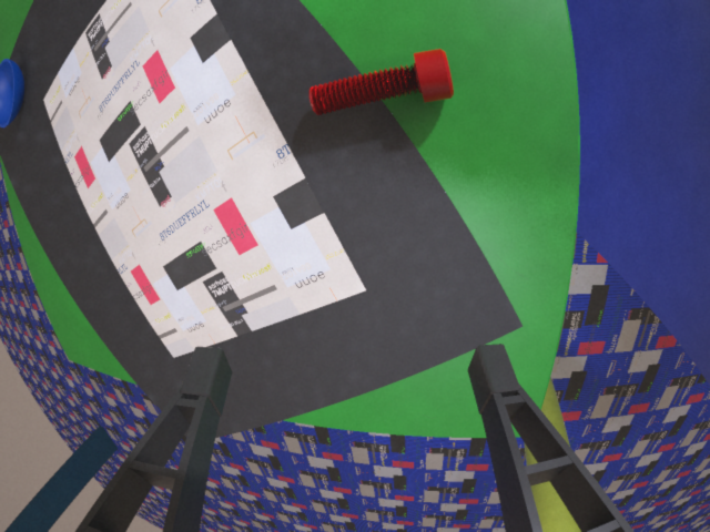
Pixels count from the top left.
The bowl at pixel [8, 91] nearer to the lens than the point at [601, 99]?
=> yep
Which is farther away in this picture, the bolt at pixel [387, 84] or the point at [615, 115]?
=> point at [615, 115]
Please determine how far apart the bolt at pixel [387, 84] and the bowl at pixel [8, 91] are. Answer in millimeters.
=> 441
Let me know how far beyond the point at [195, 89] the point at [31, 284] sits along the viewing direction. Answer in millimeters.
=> 1428
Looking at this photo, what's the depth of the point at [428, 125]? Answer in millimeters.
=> 165
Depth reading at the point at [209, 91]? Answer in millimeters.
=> 182
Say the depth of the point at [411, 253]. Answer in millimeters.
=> 195
